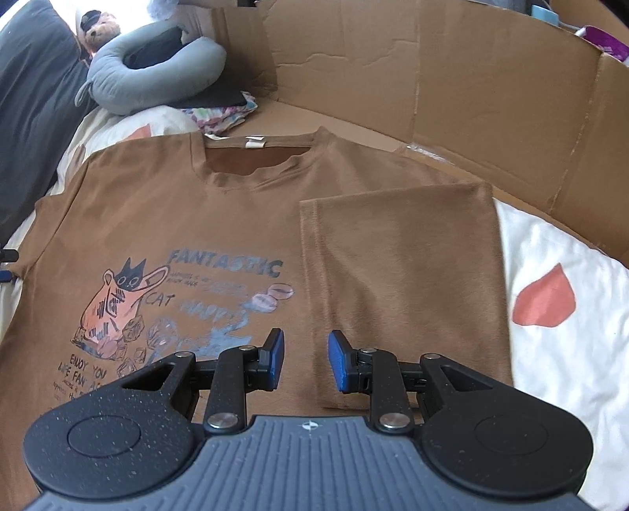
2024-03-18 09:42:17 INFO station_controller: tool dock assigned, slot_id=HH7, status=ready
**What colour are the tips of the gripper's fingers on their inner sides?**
The inner sides of the fingertips are blue.

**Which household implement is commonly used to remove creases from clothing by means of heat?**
A clothes iron

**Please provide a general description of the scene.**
A short-sleeved top with a printed cartoon animal and lettering is spread out on a pale, patterned cloth, with one side folded over. Cardboard stands behind it, while cushions and a plush item lie in the upper left. A two-fingered gripper is visible at the bottom of the view.

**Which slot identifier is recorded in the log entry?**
The recorded slot identifier is HH7.

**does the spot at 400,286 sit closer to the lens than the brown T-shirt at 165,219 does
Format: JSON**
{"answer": true}

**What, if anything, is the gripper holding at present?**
The gripper is not holding anything, as there is nothing between its open fingers.

